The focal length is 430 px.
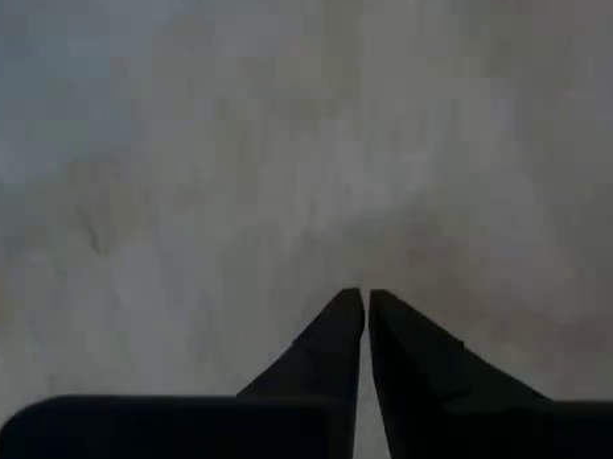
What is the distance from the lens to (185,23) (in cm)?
15.5

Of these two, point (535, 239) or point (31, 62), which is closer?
point (535, 239)

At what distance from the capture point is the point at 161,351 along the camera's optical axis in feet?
0.506

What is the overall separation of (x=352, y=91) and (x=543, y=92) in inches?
2.25

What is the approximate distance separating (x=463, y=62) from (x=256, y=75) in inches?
2.64

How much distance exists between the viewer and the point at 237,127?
0.149 m

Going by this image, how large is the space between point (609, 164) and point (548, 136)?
0.059 feet

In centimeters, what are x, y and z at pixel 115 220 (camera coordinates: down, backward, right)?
(-0.3, -16.1, -7.1)

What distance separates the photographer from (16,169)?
175 mm

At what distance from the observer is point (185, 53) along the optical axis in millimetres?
155

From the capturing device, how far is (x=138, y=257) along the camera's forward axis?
158 millimetres

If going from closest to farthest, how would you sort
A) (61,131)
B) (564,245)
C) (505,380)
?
(505,380) → (564,245) → (61,131)

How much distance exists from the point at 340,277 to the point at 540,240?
0.201 ft

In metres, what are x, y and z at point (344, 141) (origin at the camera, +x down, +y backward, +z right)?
(-0.028, -0.139, 0.012)

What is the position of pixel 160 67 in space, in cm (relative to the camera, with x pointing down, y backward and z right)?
(-5.9, -15.8, -5.3)

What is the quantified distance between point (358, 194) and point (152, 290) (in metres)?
0.082

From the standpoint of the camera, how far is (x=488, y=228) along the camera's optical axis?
0.127m

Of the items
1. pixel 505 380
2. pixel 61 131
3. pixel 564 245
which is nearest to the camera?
pixel 505 380

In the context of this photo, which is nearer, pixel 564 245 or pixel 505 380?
pixel 505 380

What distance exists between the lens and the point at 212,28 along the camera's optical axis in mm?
152

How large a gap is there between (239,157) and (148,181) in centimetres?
3.7

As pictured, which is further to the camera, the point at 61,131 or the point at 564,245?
the point at 61,131

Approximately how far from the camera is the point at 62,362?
0.544 ft
